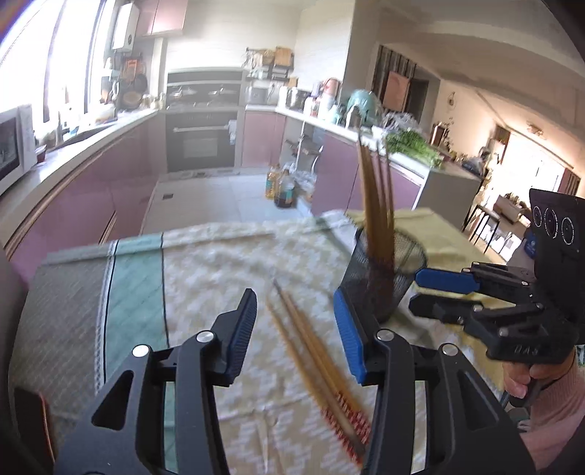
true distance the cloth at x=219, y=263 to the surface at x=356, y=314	0.240 m
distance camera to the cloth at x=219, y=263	0.294 m
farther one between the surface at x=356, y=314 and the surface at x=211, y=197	the surface at x=211, y=197
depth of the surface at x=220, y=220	1.639 m
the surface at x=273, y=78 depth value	2.253 m
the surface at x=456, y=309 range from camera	0.117 m
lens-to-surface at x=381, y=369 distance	0.061 m
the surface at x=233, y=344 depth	0.075 m
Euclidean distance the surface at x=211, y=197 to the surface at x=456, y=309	2.031 m
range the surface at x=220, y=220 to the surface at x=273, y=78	1.934 m
